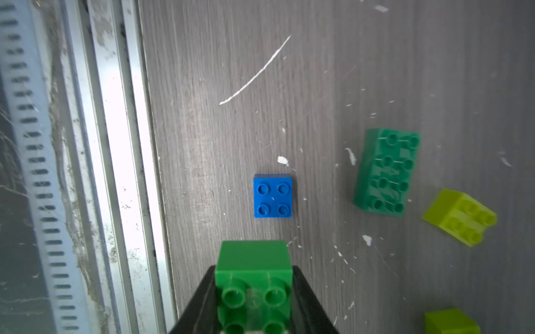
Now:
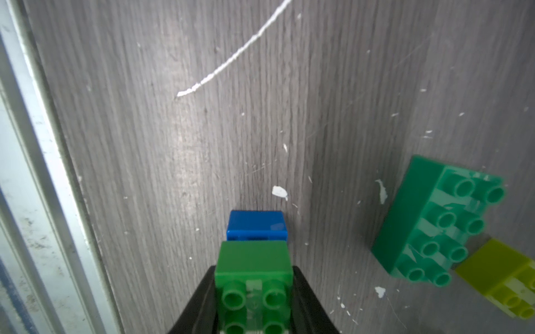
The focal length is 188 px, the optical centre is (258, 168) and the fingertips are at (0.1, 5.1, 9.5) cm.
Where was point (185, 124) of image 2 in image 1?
[223, 120]
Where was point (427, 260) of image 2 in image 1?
[384, 195]
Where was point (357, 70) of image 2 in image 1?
[321, 82]
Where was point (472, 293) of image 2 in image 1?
[443, 238]
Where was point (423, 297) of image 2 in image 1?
[403, 244]
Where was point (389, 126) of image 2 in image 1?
[346, 112]
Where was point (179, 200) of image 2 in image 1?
[218, 170]
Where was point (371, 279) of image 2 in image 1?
[358, 228]
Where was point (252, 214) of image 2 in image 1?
[265, 177]
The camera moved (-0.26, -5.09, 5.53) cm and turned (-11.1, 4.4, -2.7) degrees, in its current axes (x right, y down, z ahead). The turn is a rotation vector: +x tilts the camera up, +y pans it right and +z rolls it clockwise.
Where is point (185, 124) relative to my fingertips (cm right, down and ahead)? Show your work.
In image 1: (223, 120)
Lens distortion: small
Corrected for the turn = (223, 120) rotated by (11.1, -4.4, 2.7) degrees = (208, 75)
Disparity in y = 75 − 124 = -49 px
Pixels from centre = 75 − 168 = -93 px
Depth = (focal length × move down − pixels from centre × move ahead) / disparity = (188 × (-5.09) − (-93) × 5.53) / (-49) = (-956.92 − (-514.29)) / (-49) = -442.63 / (-49) = 9.0 cm
Right of the camera = (x − centre x) × depth / focal length = (185 − 258) × 9.0 / 188 = -3.5 cm
Down from the camera = (y − centre y) × depth / focal length = (124 − 168) × 9.0 / 188 = -2.1 cm
From the fingertips = (right, down, depth) − fingertips = (-3.5, -2.1, 9.0) − (0.1, 5.1, 9.5) = (-3.6, -7.2, -0.5) cm
Between the fingers? no
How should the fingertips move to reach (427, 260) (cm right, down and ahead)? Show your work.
In image 1: (384, 195)
Lens distortion: small
Corrected for the turn = (384, 195) rotated by (11.1, -4.4, 2.7) degrees = (362, 163)
Disparity in y = 163 − 260 = -97 px
Pixels from centre = 163 − 168 = -5 px
Depth = (focal length × move down − pixels from centre × move ahead) / disparity = (188 × (-5.09) − (-5) × 5.53) / (-97) = (-956.92 − (-27.65)) / (-97) = -929.27 / (-97) = 9.6 cm
Right of the camera ≈ 8.7 cm
Down from the camera ≈ 4.4 cm
From the fingertips = (right, down, depth) − fingertips = (8.7, 4.4, 9.6) − (0.1, 5.1, 9.5) = (8.6, -0.7, 0.1) cm
Between the fingers? no
